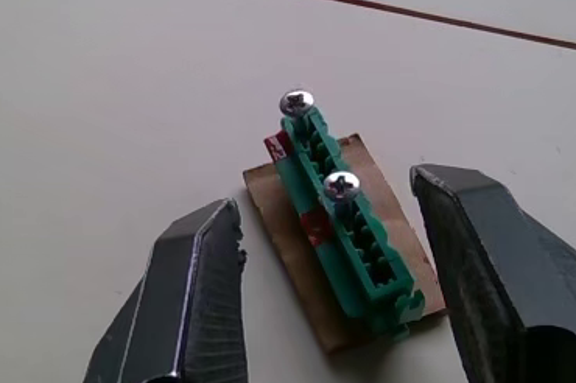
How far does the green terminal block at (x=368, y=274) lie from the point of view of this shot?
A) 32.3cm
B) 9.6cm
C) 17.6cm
B
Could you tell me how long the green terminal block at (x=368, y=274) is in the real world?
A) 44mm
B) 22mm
A
